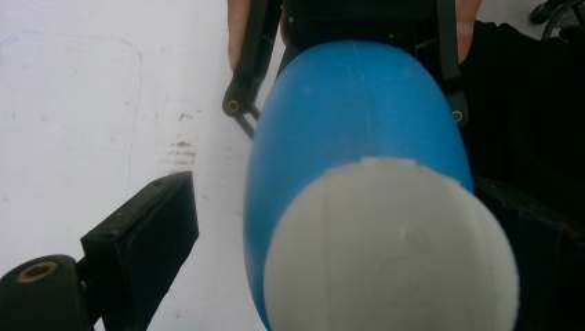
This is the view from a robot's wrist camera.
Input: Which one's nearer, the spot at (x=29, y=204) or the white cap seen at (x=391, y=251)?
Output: the white cap seen at (x=391, y=251)
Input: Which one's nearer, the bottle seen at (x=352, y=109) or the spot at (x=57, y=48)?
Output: the bottle seen at (x=352, y=109)
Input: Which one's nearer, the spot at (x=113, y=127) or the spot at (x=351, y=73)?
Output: the spot at (x=351, y=73)
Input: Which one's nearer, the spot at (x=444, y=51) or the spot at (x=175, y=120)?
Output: the spot at (x=444, y=51)
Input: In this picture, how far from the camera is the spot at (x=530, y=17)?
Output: approx. 36.4 inches
